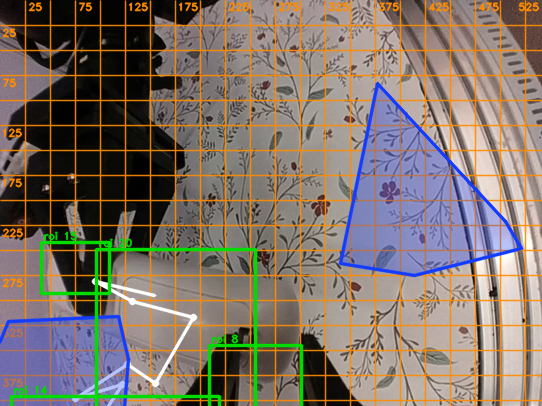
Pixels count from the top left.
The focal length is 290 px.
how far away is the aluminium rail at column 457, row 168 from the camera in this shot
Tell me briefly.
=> Around 8.3 in.
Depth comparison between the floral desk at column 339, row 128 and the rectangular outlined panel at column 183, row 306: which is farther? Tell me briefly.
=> That's the floral desk.
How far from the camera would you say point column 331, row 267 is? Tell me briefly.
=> Estimated at 9.6 in.
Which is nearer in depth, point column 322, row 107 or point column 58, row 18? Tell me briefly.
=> That's point column 58, row 18.
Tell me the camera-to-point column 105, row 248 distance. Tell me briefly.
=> 4.4 in, roughly.
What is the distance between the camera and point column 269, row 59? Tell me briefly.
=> Somewhere near 12.5 in.
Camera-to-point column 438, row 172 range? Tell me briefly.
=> 8.6 in or so.
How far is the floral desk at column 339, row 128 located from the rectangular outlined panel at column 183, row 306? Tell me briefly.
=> Just about 8.6 in.
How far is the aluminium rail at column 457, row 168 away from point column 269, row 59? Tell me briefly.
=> Approximately 9.4 in.
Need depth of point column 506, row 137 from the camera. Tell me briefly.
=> Maybe 7.5 in.
